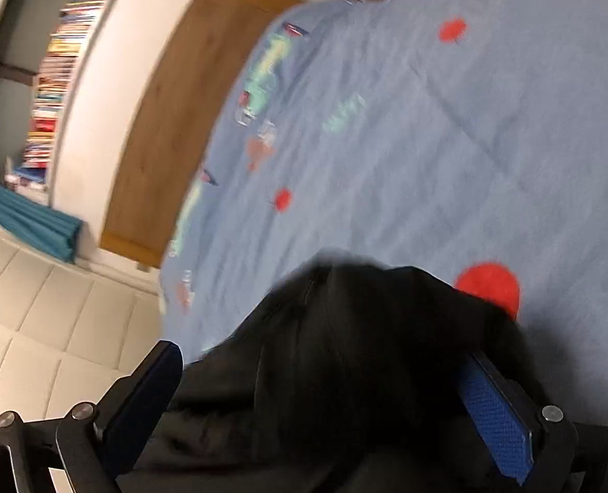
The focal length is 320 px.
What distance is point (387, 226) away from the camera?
261 millimetres

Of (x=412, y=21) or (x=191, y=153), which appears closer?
(x=412, y=21)

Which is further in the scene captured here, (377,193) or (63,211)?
(63,211)

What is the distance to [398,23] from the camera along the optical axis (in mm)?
383

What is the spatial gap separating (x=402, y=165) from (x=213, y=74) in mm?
1214

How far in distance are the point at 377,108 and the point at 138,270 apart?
1.80 metres

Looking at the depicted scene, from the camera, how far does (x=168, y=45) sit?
106.4cm

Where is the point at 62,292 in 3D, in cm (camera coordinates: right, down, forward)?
(-135.7, 24.9, 139.4)

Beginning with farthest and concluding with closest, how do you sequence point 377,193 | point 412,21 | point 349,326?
point 412,21
point 377,193
point 349,326

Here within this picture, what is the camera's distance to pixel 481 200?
183mm

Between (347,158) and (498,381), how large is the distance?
12.71 inches

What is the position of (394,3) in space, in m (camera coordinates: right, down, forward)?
(0.157, -0.438, 0.431)

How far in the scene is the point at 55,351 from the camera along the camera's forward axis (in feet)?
3.62

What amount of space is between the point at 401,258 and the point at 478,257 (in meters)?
0.07

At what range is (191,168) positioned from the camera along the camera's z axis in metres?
1.40

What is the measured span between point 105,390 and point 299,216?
1.34 metres

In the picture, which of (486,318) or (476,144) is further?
(476,144)

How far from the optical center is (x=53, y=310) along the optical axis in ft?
4.16

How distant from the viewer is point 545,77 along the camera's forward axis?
0.15 m

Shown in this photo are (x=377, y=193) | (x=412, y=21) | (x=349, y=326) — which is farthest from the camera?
(x=412, y=21)

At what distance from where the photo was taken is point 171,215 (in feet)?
4.95

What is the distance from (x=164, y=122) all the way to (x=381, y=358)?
145.2 cm

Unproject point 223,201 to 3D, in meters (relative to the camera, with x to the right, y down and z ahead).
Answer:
(-0.238, -0.133, 0.914)
